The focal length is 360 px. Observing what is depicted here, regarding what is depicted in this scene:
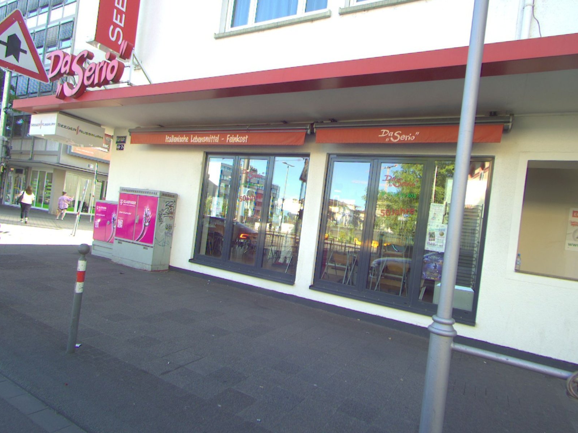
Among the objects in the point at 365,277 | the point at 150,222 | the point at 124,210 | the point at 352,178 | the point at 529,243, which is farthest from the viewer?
the point at 352,178

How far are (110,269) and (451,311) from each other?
291 inches

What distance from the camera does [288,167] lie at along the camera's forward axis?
1509cm

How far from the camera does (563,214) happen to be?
249 inches

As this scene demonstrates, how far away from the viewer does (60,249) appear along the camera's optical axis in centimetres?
962

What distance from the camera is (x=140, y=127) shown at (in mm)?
9017

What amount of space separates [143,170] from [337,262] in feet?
17.2

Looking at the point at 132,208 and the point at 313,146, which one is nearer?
the point at 313,146

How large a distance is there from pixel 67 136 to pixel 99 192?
2061 cm

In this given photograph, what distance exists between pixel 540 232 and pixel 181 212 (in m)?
7.26

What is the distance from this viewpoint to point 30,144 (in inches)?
1058

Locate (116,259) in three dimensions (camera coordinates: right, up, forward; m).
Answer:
(-4.05, -0.99, 8.38)

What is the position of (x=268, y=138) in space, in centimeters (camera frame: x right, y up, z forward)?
(-38, 140, 665)

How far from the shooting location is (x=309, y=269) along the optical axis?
644 centimetres

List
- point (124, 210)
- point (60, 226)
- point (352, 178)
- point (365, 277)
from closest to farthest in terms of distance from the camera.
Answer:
1. point (365, 277)
2. point (124, 210)
3. point (352, 178)
4. point (60, 226)

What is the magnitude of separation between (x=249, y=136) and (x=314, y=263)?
2.63 meters

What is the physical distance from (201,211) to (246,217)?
22.0ft

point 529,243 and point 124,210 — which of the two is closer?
point 529,243

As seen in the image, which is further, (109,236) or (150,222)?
(109,236)

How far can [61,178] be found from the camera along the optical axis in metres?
24.8

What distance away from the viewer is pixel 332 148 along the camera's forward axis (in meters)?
6.38

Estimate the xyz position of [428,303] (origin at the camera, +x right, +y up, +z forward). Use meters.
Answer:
(2.16, -1.30, 5.47)

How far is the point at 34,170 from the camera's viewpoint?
26.2m
